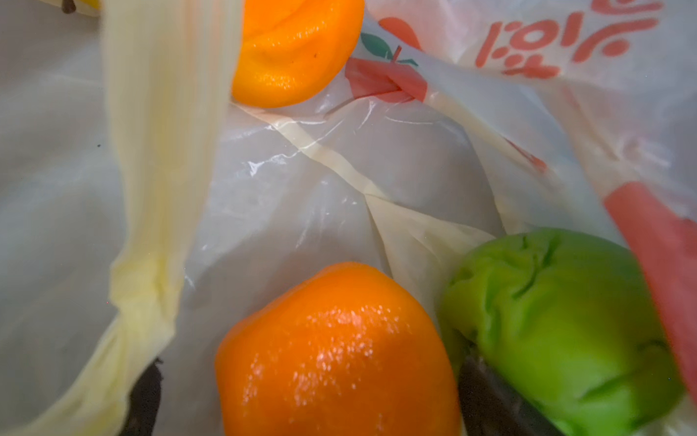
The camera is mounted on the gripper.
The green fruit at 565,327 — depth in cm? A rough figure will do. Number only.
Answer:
10
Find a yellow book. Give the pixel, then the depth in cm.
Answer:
Not found
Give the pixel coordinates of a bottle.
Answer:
No bottle visible
